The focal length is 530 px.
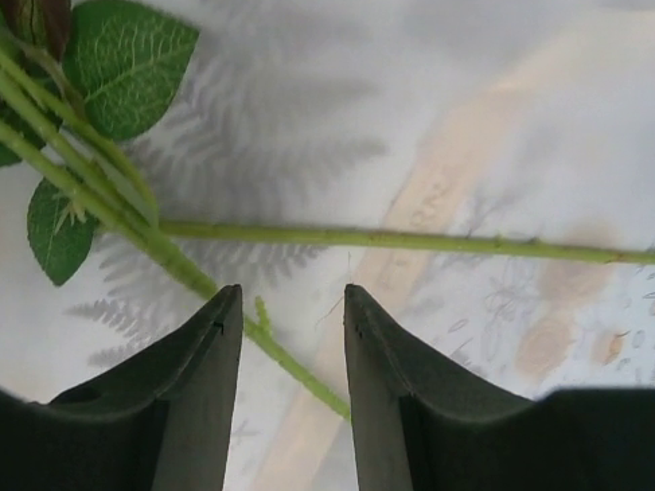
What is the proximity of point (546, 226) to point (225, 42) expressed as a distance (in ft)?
0.473

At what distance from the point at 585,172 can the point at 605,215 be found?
0.082 ft

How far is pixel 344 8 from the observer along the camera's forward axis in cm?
15.5

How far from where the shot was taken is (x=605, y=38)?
0.191 m

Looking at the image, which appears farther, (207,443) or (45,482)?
(207,443)

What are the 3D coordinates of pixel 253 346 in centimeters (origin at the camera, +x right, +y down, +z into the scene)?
(-2.6, 3.6, 18.8)

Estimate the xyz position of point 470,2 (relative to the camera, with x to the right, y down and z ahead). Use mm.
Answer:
(45, -78, 168)

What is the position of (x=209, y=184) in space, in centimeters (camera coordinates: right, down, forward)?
(-3.7, -1.9, 16.0)

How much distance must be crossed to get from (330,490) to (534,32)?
196 mm

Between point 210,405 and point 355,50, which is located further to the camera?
point 355,50

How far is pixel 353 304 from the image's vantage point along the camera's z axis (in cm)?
12.6

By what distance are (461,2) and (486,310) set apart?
119 millimetres

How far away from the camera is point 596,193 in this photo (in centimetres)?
21.8

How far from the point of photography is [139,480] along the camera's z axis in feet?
0.183

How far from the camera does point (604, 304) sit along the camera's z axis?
247 mm

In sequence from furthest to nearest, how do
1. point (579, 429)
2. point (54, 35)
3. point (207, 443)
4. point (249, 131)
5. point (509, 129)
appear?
point (509, 129)
point (249, 131)
point (54, 35)
point (207, 443)
point (579, 429)

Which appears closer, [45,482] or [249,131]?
[45,482]

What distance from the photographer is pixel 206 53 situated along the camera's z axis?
14.6cm

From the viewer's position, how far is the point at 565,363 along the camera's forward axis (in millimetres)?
253

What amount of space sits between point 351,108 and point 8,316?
0.403 ft

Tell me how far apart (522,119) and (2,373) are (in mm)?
194

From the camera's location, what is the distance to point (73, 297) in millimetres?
158

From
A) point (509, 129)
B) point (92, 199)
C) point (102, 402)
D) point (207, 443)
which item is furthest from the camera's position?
point (509, 129)
